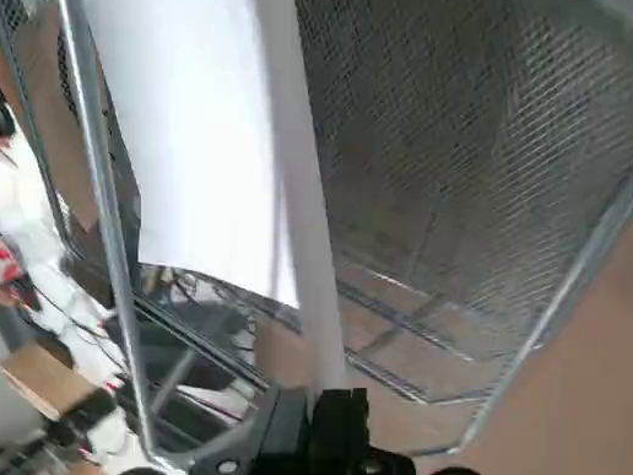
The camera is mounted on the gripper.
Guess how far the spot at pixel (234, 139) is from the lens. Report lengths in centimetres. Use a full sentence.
By my estimate, the spot at pixel (234, 139) is 27.2 centimetres from the camera.
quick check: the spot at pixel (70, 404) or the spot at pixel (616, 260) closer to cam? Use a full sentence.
Depth-wise, of the spot at pixel (70, 404) and the spot at pixel (616, 260), the nearer is the spot at pixel (616, 260).
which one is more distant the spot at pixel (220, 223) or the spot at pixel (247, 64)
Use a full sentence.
Of the spot at pixel (220, 223) and the spot at pixel (247, 64), the one farther from the camera is the spot at pixel (220, 223).
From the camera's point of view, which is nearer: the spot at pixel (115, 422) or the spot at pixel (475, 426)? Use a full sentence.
Of the two, the spot at pixel (115, 422) and the spot at pixel (475, 426), the one nearest the camera is the spot at pixel (475, 426).
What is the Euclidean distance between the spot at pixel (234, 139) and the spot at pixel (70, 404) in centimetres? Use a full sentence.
Taking depth into account, the spot at pixel (234, 139) and the spot at pixel (70, 404) are 109.9 centimetres apart.
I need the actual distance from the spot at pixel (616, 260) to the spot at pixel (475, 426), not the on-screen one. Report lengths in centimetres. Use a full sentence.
The real-world distance between the spot at pixel (616, 260) and the spot at pixel (475, 426) is approximately 17.3 centimetres.
